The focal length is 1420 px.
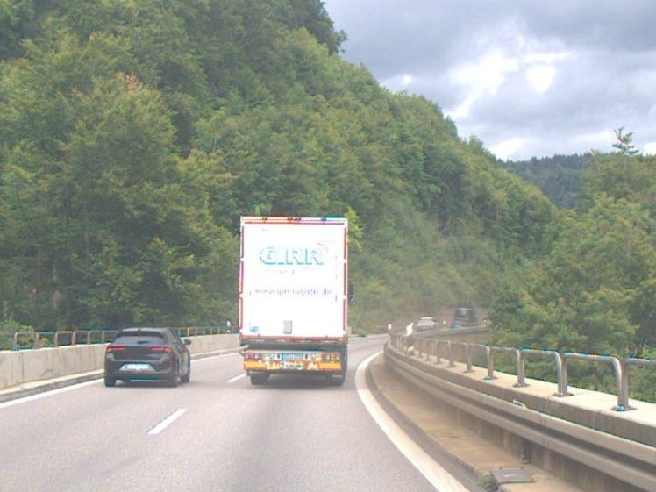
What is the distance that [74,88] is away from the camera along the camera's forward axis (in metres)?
78.3

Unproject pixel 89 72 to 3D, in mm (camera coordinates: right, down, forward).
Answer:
(-12926, -8939, 76515)

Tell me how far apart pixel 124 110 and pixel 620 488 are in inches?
2612

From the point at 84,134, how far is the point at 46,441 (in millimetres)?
50996

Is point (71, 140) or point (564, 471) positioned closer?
point (564, 471)

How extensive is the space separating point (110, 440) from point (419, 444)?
4088 millimetres

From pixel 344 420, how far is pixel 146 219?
168 ft

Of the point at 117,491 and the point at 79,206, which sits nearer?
the point at 117,491

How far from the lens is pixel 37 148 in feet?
257

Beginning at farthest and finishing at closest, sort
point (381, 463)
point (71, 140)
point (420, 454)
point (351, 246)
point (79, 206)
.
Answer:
point (79, 206)
point (71, 140)
point (351, 246)
point (420, 454)
point (381, 463)

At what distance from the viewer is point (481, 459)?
15.4 meters

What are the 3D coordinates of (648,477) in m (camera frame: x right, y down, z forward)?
(2.22, 1.53, 9.84)

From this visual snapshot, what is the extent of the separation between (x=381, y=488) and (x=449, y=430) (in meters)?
6.18

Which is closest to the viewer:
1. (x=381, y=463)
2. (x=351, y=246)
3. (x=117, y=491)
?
(x=117, y=491)

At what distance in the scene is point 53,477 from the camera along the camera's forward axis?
14133 millimetres

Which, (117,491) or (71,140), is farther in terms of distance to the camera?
(71,140)

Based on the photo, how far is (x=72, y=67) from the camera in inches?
3031

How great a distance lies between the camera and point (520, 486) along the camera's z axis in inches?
503

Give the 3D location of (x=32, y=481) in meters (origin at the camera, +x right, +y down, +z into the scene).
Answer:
(-2.92, 2.21, 13.77)

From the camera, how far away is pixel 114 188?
6799 centimetres

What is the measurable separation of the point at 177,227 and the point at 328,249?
41.5 m

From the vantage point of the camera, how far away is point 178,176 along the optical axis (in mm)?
78946

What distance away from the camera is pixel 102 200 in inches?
2778
